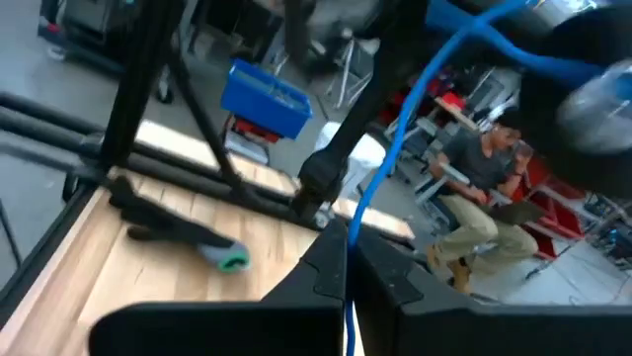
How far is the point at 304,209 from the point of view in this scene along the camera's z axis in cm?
65.9

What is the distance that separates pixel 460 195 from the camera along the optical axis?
216.4 centimetres

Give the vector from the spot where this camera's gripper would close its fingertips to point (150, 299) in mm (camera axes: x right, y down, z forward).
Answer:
(-215, 128, 280)

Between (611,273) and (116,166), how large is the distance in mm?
6636

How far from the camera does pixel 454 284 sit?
2345mm

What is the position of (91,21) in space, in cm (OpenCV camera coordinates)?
(-141.2, -98.7, 197.5)

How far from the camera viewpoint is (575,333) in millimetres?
36

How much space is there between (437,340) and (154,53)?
19.55 inches

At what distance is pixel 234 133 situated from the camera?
216.0 centimetres

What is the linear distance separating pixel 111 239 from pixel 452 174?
206.7 centimetres

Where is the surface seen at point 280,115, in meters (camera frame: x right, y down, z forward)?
(-0.224, -0.394, 1.964)

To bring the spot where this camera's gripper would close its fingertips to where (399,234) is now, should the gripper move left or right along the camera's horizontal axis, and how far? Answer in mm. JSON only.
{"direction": "right", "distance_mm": 210}

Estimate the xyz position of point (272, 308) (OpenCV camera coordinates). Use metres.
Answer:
(-0.005, 0.014, 0.035)

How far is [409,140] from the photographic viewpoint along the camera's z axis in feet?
11.90

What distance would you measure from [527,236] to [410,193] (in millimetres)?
1531

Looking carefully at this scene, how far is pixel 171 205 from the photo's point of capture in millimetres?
527

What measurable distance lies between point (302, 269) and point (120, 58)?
251.3cm

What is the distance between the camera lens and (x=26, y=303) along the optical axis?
320 mm

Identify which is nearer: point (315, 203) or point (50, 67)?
point (315, 203)

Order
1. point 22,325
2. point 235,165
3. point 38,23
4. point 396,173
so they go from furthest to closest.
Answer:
point 396,173, point 38,23, point 235,165, point 22,325

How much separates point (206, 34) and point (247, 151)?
1445 millimetres

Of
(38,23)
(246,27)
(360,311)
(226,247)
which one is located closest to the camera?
(360,311)

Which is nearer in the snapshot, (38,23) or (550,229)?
(38,23)

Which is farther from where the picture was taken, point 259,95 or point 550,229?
point 550,229

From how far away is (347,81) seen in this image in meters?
5.01

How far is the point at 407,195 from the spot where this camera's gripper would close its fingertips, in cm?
350.7

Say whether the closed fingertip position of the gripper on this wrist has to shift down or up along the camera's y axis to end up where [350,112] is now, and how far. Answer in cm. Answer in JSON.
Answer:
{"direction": "up", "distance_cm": 13.8}
